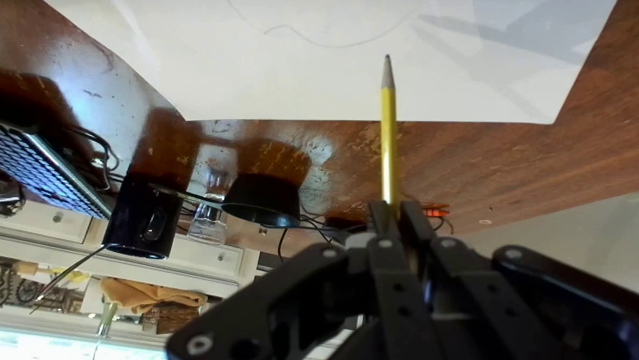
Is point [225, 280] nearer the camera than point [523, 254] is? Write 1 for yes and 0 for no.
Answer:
0
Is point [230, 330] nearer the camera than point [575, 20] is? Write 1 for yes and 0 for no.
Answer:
1
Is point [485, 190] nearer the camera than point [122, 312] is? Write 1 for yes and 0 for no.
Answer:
1
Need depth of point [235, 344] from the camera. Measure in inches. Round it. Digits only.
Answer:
3
